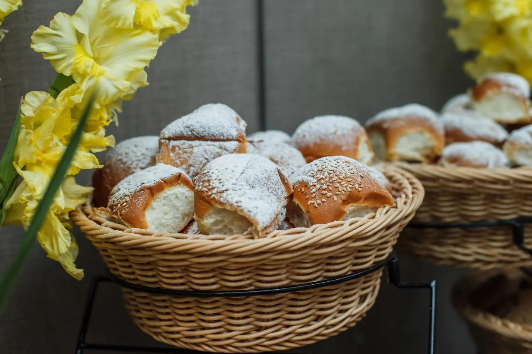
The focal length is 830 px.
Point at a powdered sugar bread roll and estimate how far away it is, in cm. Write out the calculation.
Position in the image: (334, 192)
Edge pixels: (292, 198), (383, 187)
Apparent span = sqrt((383 - 292)^2 + (198 - 187)^2) = 92 px
Real span ≈ 8.3 cm
Depth = focal length * real span / apparent span = 830 * 8.3 / 92 = 74.9 cm
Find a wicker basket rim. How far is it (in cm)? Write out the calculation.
Position in the image: (278, 235)
Edge pixels: (79, 225), (416, 208)
Apparent span = sqrt((416 - 79)^2 + (225 - 208)^2) = 337 px
Real span ≈ 28.8 cm
Depth = focal length * real span / apparent span = 830 * 28.8 / 337 = 70.9 cm
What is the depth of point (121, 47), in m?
0.742
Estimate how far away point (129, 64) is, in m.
0.740
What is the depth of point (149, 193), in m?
0.741
